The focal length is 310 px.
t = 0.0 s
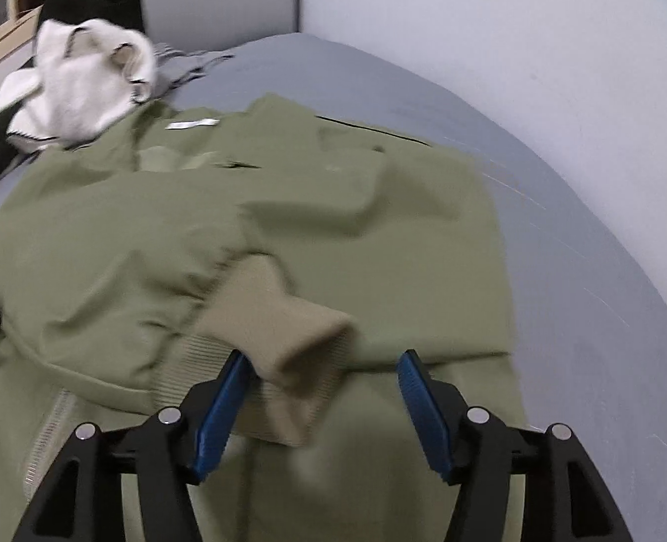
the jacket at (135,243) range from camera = 0.14 m.
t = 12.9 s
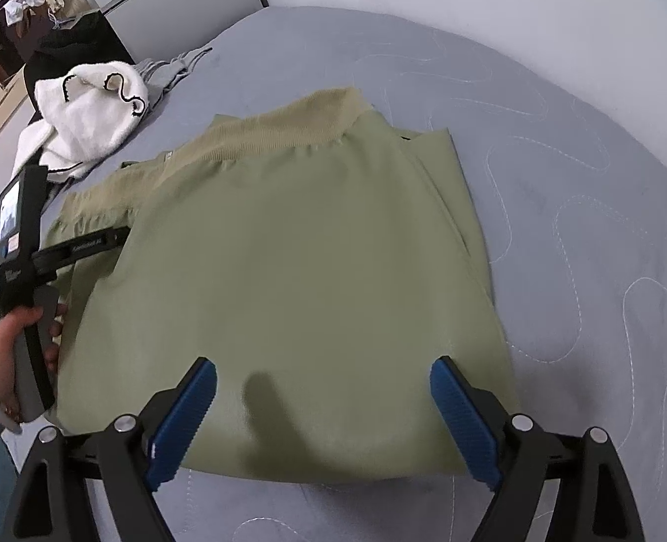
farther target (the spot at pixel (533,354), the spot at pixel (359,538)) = The spot at pixel (533,354).
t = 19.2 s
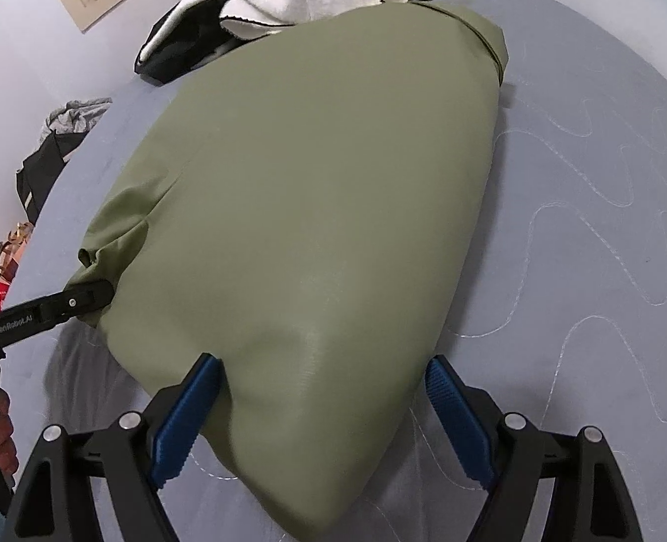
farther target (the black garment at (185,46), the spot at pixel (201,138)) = The black garment at (185,46).
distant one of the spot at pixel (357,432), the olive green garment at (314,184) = The olive green garment at (314,184).
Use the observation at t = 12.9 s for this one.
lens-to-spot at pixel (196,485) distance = 0.13 m.
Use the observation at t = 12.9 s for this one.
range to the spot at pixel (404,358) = 0.14 m.
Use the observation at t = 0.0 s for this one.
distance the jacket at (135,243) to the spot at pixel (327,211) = 0.12 m.
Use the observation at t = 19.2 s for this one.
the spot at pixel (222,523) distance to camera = 0.10 m.
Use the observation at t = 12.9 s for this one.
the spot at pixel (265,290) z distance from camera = 0.17 m.
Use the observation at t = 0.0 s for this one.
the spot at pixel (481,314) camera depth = 0.16 m.
